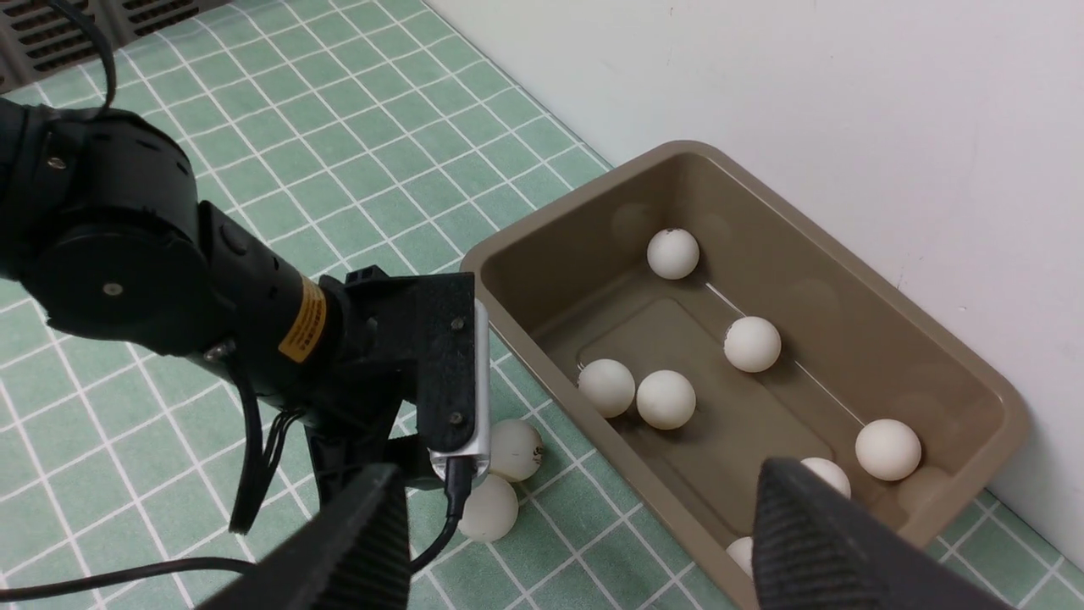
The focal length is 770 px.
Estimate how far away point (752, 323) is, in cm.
56.6
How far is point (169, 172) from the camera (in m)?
0.282
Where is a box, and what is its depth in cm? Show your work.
Location: (957, 364)
Edges: (590, 182), (920, 547)
Apparent size = √((920 − 590)² + (547 − 182)²) = 492 px
Actual size ≈ 31.7 cm
Distance = focal length × actual size / apparent size = 770 × 31.7 / 492 = 49.6 cm
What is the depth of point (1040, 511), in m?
0.511
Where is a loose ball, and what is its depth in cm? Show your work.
Location: (515, 450)
Edges: (515, 482), (518, 419)
Apparent size = √((518 − 515)² + (482 − 419)²) = 63 px
Actual size ≈ 4.2 cm
Distance = focal length × actual size / apparent size = 770 × 4.2 / 63 = 51.3 cm
